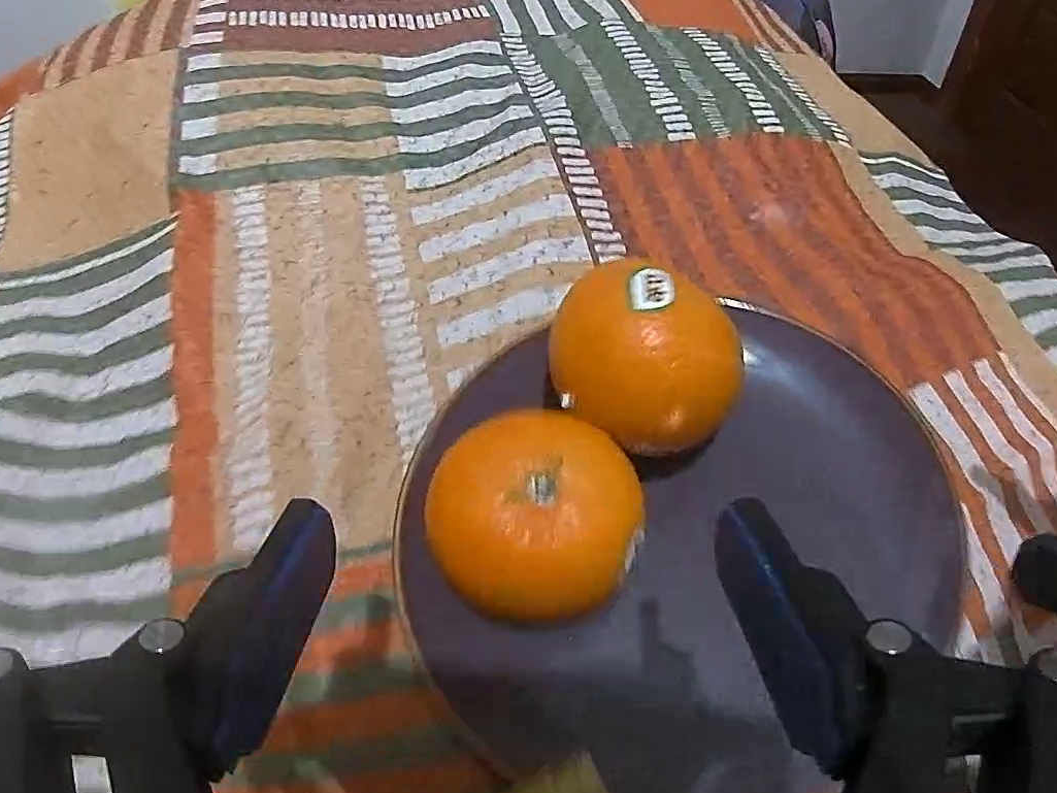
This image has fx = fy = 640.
(1) Before I pick it up, is the fruit located at (534, 508) wider than 2 inches? (Y/N)
Solution: Y
(2) What is the depth value of the striped cloth located at (202, 286)? Round it. Tell me briefly.
Solution: The striped cloth located at (202, 286) is at a depth of 10 inches.
